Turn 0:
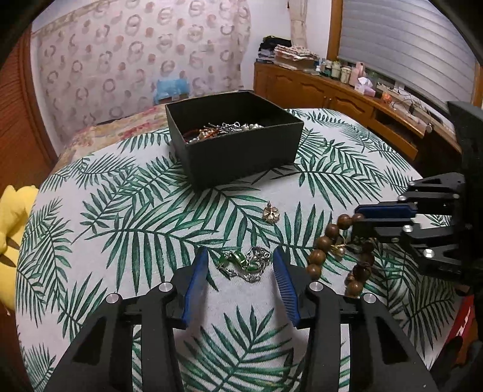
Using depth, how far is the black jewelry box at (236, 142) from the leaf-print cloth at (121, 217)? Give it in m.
Approximately 0.134 meters.
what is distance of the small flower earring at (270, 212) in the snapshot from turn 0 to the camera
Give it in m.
Approximately 0.166 meters.
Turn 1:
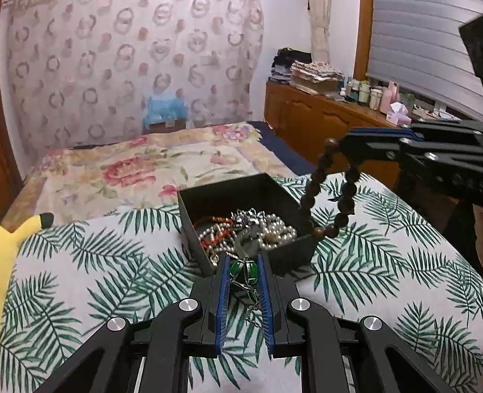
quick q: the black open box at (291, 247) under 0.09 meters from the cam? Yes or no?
No.
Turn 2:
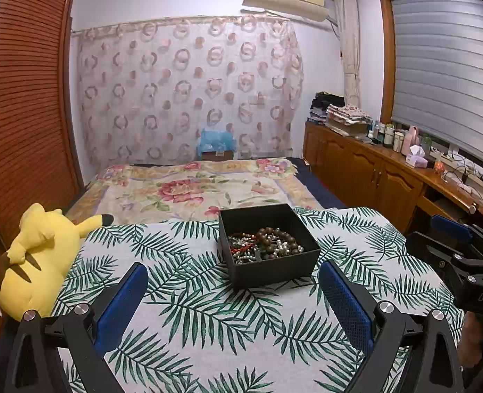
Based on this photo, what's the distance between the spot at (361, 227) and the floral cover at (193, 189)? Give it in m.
Approximately 0.935 meters.
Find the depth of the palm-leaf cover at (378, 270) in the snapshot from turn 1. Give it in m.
Approximately 0.262 meters.
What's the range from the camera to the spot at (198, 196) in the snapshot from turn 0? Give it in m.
Approximately 0.179 meters.
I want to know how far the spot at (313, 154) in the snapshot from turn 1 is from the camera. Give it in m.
Approximately 1.781 meters.
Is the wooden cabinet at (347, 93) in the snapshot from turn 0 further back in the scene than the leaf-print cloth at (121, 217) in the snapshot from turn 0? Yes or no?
Yes.
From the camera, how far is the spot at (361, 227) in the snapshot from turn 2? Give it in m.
Approximately 0.421 meters.
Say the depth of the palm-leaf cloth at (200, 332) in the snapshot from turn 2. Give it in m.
Approximately 0.222 meters.
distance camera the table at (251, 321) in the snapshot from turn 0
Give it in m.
Approximately 0.108 meters.
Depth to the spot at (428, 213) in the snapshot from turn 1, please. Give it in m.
Approximately 1.196 meters.
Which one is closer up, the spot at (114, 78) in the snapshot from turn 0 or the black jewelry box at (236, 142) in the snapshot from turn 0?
The black jewelry box at (236, 142) in the snapshot from turn 0.
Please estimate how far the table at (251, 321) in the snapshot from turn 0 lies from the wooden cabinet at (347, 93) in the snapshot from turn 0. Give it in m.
Approximately 1.442 meters.
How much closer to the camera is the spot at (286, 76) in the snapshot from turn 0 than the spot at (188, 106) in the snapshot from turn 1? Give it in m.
0.533 meters.
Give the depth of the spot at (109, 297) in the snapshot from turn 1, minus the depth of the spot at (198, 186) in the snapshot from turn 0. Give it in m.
0.036 meters.
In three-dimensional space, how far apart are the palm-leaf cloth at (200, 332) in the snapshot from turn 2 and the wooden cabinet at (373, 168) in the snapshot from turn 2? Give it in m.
Approximately 1.557 meters.
